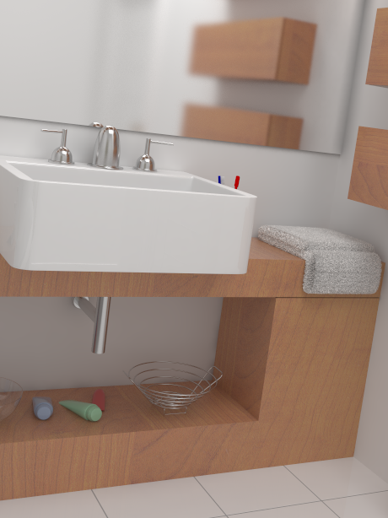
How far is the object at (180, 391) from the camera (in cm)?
243.8
